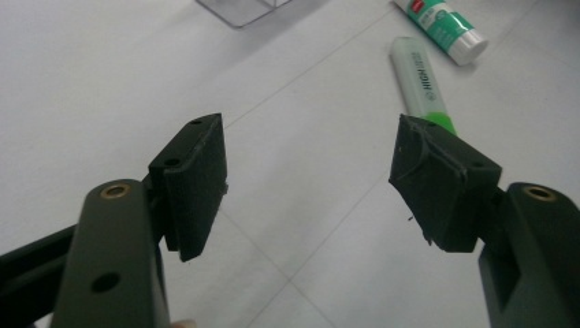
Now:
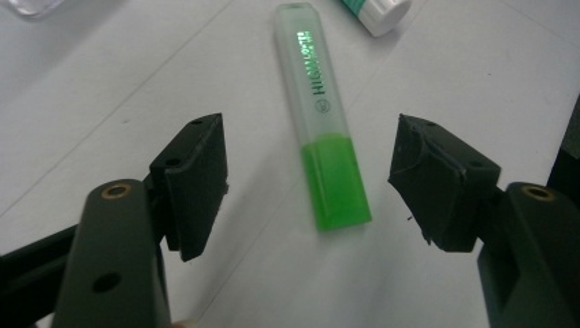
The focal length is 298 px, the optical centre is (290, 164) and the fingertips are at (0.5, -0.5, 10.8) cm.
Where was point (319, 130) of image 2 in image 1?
[427, 113]
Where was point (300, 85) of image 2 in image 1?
[414, 83]
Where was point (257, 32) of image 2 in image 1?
[378, 52]
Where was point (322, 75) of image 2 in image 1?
[429, 80]
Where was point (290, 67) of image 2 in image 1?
[406, 73]
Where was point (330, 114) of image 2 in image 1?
[435, 102]
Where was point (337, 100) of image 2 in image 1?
[439, 95]
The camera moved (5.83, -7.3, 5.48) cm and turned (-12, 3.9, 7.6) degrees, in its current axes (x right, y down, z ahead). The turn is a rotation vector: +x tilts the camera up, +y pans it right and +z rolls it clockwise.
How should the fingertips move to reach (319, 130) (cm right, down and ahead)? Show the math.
Match in image 1: (427, 113)
Lens distortion: small
With the camera's turn undone = (427, 113) rotated by (12, -3.9, -7.6) degrees = (399, 30)
Shift in y = 30 - 130 = -100 px
Pixels from centre = 30 - 164 = -134 px
Depth = (focal length * move down - pixels from centre * move ahead) / shift = (298 * (-7.3) - (-134) * 5.48) / (-100) = (-2175.4 - (-734.32)) / (-100) = -1441.08 / (-100) = 14.4 cm
Right of the camera = (x - centre x) * depth / focal length = (319 - 290) * 14.4 / 298 = 1.4 cm
Down from the camera = (y - centre y) * depth / focal length = (130 - 164) * 14.4 / 298 = -1.6 cm
Offset = (right, down, depth) - fingertips = (1.4, -1.6, 14.4) - (0.5, -0.5, 10.8) = (0.9, -1.1, 3.6) cm
Between the fingers? no
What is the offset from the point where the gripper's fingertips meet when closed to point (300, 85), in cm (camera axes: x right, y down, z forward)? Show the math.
Match in image 1: (414, 83)
Lens distortion: small
With the camera's turn undone = (414, 83) rotated by (12, -3.9, -7.6) degrees = (384, -2)
Shift in y = -2 - 85 = -87 px
Pixels from centre = -2 - 164 = -166 px
Depth = (focal length * move down - pixels from centre * move ahead) / shift = (298 * (-7.3) - (-166) * 5.48) / (-87) = (-2175.4 - (-909.68)) / (-87) = -1265.72 / (-87) = 14.5 cm
Right of the camera = (x - centre x) * depth / focal length = (300 - 290) * 14.5 / 298 = 0.5 cm
Down from the camera = (y - centre y) * depth / focal length = (85 - 164) * 14.5 / 298 = -3.8 cm
Offset = (right, down, depth) - fingertips = (0.5, -3.8, 14.5) - (0.5, -0.5, 10.8) = (0.0, -3.3, 3.7) cm
Between the fingers? no
